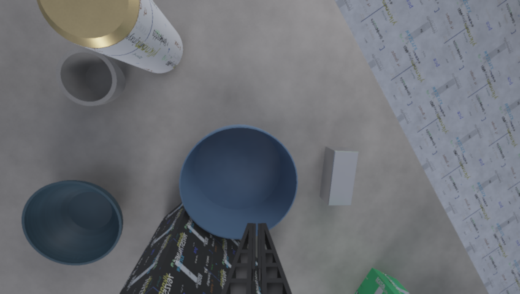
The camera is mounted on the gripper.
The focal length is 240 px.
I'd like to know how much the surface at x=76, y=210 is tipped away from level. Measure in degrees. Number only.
0
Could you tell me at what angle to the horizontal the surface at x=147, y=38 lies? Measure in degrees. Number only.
90
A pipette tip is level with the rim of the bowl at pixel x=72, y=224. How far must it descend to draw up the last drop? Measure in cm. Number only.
3.2
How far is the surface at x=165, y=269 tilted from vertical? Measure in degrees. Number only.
0
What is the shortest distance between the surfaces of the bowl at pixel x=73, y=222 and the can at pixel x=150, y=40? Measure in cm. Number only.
12.7
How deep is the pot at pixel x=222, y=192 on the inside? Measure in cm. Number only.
5.5
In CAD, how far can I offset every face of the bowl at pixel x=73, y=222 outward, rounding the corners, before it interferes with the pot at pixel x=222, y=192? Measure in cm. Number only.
7.3
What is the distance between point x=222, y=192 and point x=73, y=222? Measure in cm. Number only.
17.3
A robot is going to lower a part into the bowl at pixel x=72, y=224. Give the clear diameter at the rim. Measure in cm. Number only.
8.9
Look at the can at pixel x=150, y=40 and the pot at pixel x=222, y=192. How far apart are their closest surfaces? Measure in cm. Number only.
7.6
